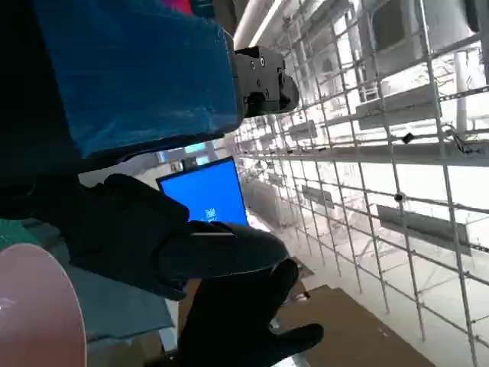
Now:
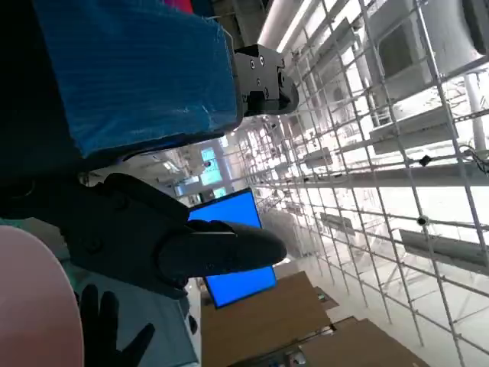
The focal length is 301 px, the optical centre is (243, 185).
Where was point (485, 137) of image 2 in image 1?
[467, 118]
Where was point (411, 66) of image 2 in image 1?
[403, 41]
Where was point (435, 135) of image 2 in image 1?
[420, 113]
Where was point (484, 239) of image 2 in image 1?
[455, 217]
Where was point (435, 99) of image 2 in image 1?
[424, 76]
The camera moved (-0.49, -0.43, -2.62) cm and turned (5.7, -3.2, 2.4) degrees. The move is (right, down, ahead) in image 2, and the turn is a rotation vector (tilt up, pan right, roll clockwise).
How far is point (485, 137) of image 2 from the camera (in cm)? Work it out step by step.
Same point in image 1: (467, 118)
Lens distortion: small
Corrected for the turn = (467, 118) rotated by (-5.7, 3.2, -2.4) degrees = (487, 137)
Shift in x = 487 − 485 = 2 px, too small to triangulate
Depth ≈ 235.5 cm
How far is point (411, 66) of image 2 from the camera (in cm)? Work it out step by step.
Same point in image 1: (403, 41)
Lens distortion: small
Corrected for the turn = (403, 41) rotated by (-5.7, 3.2, -2.4) degrees = (412, 66)
Shift in x = 412 − 411 = 1 px, too small to triangulate
Depth ≈ 276.7 cm
